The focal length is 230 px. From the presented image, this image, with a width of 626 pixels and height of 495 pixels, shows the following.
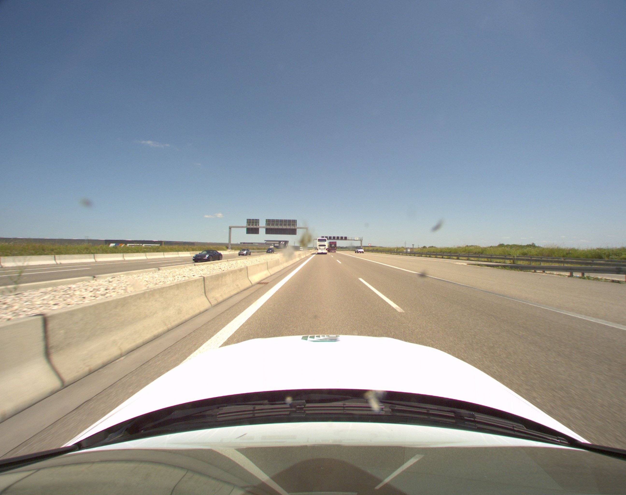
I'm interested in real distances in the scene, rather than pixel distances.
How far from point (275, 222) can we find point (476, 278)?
58379 millimetres

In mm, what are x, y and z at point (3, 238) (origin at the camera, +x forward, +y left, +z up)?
(20363, 27247, 617)

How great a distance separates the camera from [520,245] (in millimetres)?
30440

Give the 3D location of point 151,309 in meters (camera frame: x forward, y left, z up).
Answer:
(4.18, 2.97, -1.12)

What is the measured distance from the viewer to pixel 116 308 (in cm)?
349

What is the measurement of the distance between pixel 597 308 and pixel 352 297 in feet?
19.5

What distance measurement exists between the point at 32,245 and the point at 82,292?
1144 inches

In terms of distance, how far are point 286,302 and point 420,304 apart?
373cm

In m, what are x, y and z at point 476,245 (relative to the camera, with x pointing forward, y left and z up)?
(38.04, -25.76, 0.12)

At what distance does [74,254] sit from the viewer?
82.2 ft

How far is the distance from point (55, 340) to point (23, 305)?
51.6 inches

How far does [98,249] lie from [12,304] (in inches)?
1329

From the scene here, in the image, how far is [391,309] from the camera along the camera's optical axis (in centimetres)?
578

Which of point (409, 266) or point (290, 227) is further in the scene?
point (290, 227)

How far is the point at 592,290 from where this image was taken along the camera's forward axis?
8116 millimetres

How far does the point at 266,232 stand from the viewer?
66.1 metres

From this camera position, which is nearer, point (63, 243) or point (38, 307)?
point (38, 307)

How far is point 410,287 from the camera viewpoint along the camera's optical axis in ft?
29.9

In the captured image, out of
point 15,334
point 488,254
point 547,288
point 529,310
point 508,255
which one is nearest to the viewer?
point 15,334

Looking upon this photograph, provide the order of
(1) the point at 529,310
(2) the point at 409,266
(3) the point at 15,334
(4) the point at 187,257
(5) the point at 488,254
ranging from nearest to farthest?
(3) the point at 15,334, (1) the point at 529,310, (2) the point at 409,266, (5) the point at 488,254, (4) the point at 187,257

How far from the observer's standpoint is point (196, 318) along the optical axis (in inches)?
208

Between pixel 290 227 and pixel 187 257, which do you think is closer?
pixel 187 257

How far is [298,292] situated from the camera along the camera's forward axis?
8255 millimetres
